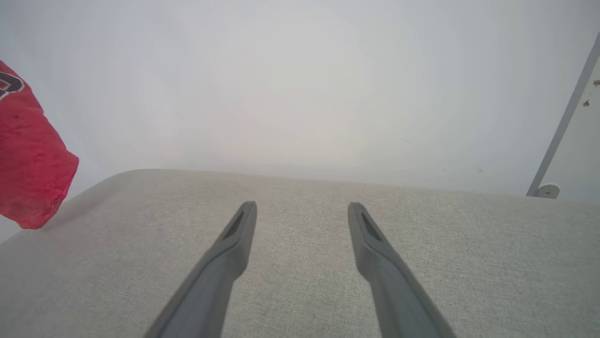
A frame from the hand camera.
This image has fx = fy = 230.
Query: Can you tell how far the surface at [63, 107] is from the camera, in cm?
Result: ~73.7 centimeters
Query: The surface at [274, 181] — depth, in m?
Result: ~0.418 meters
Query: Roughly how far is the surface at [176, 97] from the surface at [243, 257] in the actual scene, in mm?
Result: ~618 millimeters
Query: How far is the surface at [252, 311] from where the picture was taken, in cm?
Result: ~21.4 centimeters
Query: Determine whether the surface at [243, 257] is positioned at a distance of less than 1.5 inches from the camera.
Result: nope
